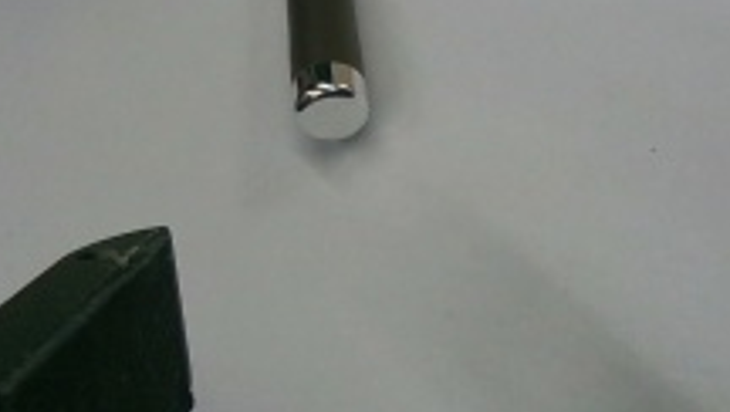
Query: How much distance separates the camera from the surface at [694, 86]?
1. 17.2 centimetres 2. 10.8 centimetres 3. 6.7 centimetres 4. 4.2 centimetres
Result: 1
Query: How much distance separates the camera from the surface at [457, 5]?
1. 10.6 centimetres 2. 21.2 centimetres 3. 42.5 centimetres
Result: 2
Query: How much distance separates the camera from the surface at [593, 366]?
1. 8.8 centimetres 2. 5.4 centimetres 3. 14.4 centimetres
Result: 3
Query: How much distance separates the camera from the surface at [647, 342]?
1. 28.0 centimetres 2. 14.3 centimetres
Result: 2
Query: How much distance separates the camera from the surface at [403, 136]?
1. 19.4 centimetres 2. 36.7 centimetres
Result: 1
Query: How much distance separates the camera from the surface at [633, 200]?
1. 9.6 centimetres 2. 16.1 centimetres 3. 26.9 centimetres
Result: 2
